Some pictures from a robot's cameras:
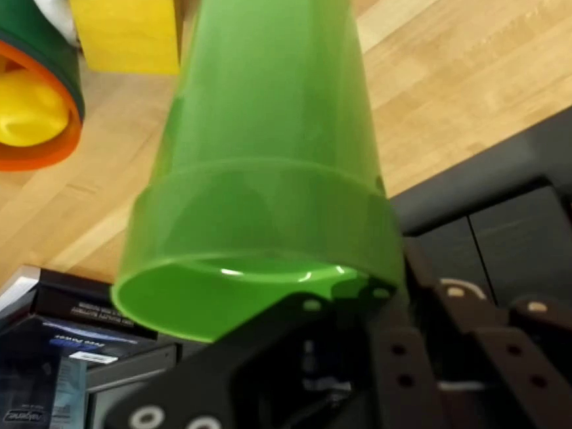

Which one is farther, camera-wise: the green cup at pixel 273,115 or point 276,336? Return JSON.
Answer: {"estimate": "green cup at pixel 273,115"}
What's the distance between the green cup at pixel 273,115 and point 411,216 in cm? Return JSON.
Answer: {"estimate_cm": 250.6}
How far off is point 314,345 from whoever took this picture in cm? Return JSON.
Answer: {"estimate_cm": 11.5}
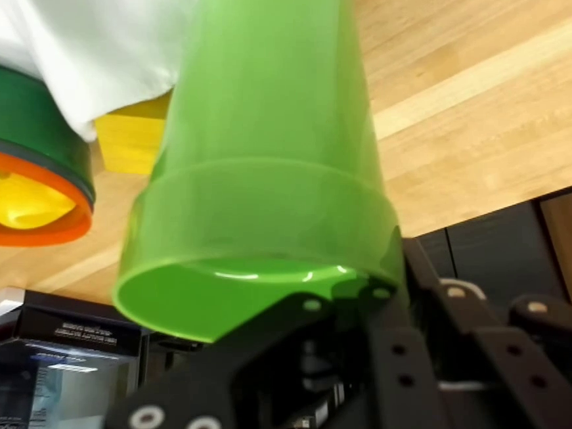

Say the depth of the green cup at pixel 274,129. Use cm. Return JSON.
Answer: {"estimate_cm": 12.9}
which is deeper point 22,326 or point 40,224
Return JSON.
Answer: {"estimate": "point 22,326"}
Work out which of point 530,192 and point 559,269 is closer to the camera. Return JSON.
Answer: {"estimate": "point 530,192"}
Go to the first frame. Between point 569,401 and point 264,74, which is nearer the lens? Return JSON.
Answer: {"estimate": "point 569,401"}
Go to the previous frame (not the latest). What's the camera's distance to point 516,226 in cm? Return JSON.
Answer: {"estimate_cm": 236.0}
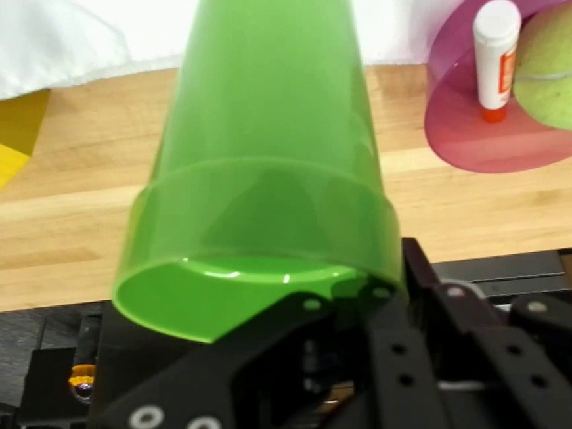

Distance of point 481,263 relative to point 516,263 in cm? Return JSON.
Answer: {"estimate_cm": 17.6}
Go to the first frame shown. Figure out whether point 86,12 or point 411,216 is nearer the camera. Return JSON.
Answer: {"estimate": "point 86,12"}
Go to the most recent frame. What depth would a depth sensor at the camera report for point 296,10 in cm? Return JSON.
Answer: {"estimate_cm": 16.0}
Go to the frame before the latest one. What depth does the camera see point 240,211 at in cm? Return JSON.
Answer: {"estimate_cm": 11.4}
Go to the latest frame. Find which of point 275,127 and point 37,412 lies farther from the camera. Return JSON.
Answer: {"estimate": "point 37,412"}
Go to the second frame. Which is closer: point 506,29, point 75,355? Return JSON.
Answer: {"estimate": "point 506,29"}
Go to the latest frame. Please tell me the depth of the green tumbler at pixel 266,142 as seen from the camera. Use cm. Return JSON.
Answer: {"estimate_cm": 12.6}
